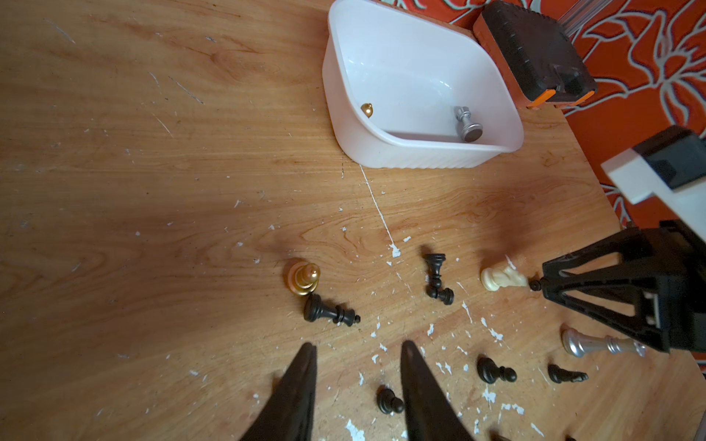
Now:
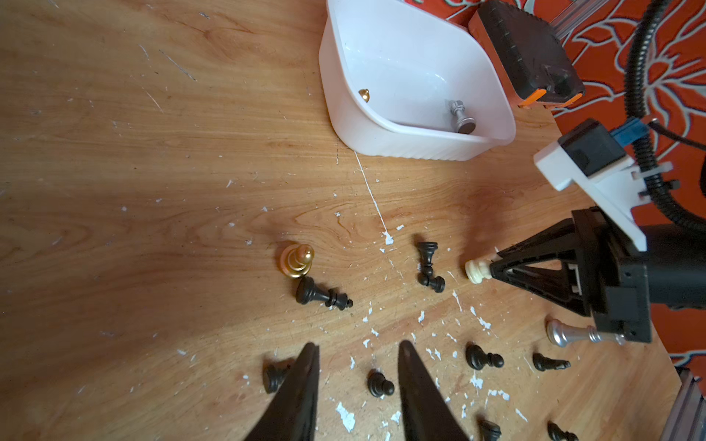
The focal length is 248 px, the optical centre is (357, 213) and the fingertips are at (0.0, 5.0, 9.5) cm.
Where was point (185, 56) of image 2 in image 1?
[193, 80]
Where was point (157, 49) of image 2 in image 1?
[167, 75]
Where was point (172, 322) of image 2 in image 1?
[184, 343]
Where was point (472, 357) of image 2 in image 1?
[484, 370]
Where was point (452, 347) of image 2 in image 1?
[462, 360]
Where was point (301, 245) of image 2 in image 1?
[307, 263]
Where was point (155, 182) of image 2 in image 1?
[166, 206]
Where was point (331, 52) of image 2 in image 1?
[333, 68]
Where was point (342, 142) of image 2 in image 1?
[347, 156]
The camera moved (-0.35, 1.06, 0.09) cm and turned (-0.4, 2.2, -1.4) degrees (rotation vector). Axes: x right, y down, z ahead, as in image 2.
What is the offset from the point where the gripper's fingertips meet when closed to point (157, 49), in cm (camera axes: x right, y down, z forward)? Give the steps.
Match in image 1: (167, 75)
Lens distortion: small, but non-square pixels can throw off triangulation
Estimated depth ≈ 20.3 cm
Right of the camera ≈ -16.4 cm
Down from the camera ≈ -12.6 cm
From the fingertips = (right, down, depth) - fingertips = (-16.4, -12.6, 20.3) - (0.0, 5.0, 9.5) = (-16.4, -17.6, 10.8) cm
If I closed now, would that point be between the fingertips? no
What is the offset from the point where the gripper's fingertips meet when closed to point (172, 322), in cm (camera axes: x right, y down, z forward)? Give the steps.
Match in image 1: (184, 343)
Lens distortion: small, but non-square pixels can throw off triangulation
Estimated depth ≈ 15.5 cm
Right of the camera ≈ -11.6 cm
Down from the camera ≈ 6.4 cm
From the fingertips = (right, down, depth) - fingertips = (-11.6, 6.4, 15.5) - (0.0, 5.0, 9.5) = (-11.6, 1.4, 6.0) cm
If I closed now, would that point be between the fingertips? no
